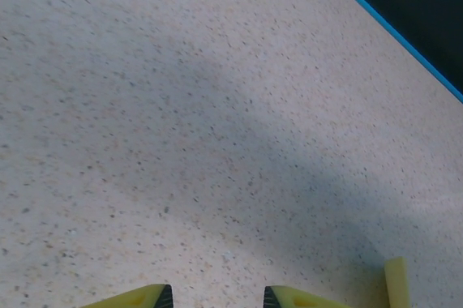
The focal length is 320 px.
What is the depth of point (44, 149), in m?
0.214
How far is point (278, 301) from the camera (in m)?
0.077
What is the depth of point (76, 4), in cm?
24.9
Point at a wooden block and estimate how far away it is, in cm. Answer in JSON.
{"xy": [396, 289], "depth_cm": 32.3}
